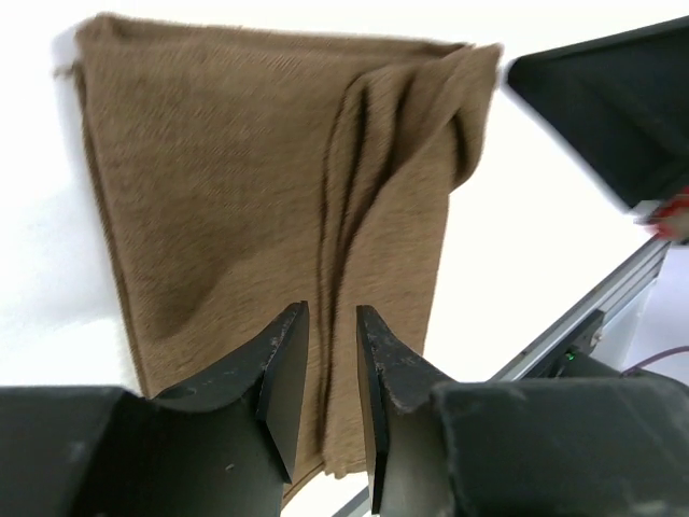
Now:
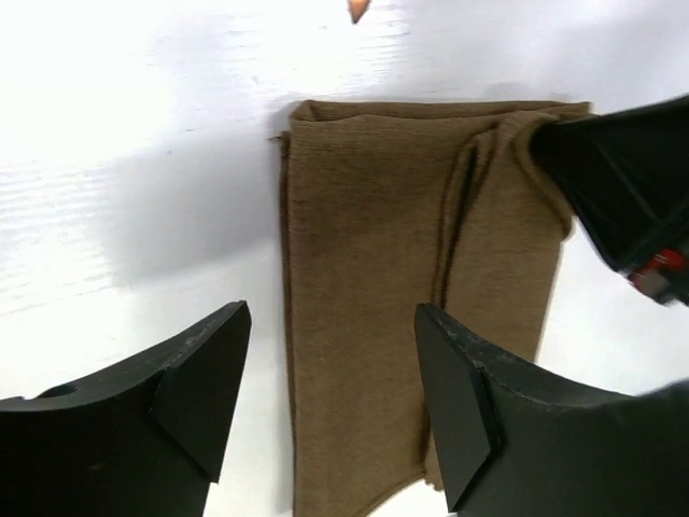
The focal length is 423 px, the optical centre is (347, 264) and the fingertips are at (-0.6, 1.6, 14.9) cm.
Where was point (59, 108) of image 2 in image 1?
out of view
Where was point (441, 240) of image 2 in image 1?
[326, 203]
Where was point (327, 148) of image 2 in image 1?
[144, 85]
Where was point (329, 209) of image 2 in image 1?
[162, 173]
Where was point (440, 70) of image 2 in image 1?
out of view
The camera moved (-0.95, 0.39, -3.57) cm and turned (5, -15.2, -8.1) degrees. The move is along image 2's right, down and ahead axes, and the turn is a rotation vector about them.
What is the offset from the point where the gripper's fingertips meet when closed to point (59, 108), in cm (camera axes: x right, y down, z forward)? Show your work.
In image 1: out of view, so can't triangulate
Depth by eye ≈ 14.3 cm
Right of the camera ≈ -9.9 cm
Down from the camera ≈ -5.4 cm
From the fingertips = (right, down, depth) - fingertips = (-9.9, -5.4, 14.3) - (-0.6, 1.6, 14.9) = (-9.3, -7.0, -0.6) cm
Between the fingers? no
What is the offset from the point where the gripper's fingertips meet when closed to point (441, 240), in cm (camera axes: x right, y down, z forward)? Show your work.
In image 1: (326, 203)
Lens distortion: small
With the camera's turn undone = (326, 203) rotated by (-5, 15.2, 8.1) degrees = (445, 245)
Shift in y = 245 - 240 = 5 px, too small to triangulate
Depth by eye ≈ 22.2 cm
Right of the camera = (x - centre x) × depth / focal length = (441 - 347) × 22.2 / 423 = 4.9 cm
Down from the camera = (y - centre y) × depth / focal length = (240 - 264) × 22.2 / 423 = -1.3 cm
From the fingertips = (right, down, depth) - fingertips = (4.9, -1.3, 22.2) - (-0.6, 1.6, 14.9) = (5.5, -2.9, 7.3) cm
Between the fingers? no
